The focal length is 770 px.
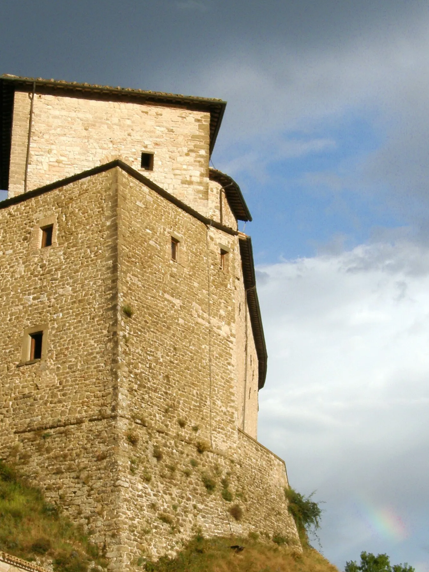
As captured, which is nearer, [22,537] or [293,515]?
[22,537]

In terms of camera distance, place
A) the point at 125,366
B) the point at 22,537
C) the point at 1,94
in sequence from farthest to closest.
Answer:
the point at 1,94, the point at 125,366, the point at 22,537

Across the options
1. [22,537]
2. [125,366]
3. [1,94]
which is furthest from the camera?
[1,94]

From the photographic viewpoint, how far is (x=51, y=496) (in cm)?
1863

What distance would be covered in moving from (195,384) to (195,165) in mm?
7629

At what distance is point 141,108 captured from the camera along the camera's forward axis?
26.1 metres

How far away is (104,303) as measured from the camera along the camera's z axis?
20.7 m

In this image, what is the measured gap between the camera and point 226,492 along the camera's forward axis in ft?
70.7

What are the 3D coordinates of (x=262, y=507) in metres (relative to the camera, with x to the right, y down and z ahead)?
(1.46, 6.75, 23.26)

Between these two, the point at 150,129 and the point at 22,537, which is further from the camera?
the point at 150,129

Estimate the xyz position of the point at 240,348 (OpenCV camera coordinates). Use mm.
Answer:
(932, 2278, 27813)

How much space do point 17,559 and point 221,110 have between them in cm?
1735

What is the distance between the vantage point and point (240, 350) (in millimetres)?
27843

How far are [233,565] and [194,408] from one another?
476 centimetres

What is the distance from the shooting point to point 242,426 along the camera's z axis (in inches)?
1045

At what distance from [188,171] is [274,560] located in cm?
1256

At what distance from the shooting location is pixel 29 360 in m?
21.1

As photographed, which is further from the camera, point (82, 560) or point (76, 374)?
point (76, 374)

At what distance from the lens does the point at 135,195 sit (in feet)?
75.7

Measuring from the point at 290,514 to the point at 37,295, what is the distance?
37.4 feet

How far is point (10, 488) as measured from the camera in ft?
61.6

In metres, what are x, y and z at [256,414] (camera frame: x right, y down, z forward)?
(1.89, 5.73, 34.10)

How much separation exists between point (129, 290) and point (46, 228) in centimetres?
385
